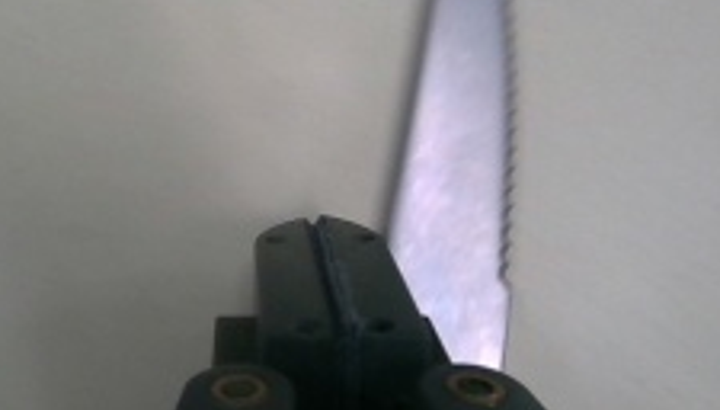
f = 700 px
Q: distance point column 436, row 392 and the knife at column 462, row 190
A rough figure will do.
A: About 2 in.
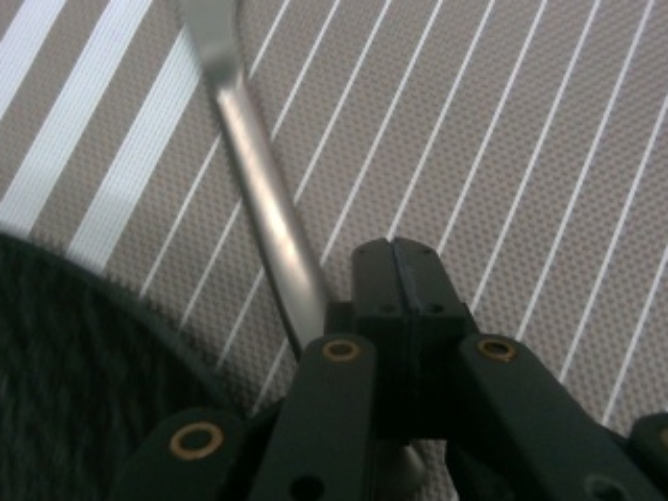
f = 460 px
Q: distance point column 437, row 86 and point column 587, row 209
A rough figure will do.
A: About 2 in.
